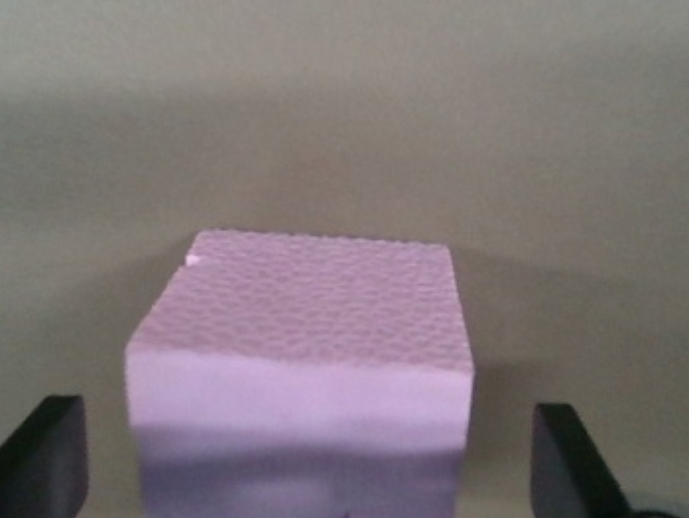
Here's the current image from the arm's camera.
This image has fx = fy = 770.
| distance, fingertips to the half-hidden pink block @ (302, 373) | 0.050 meters |
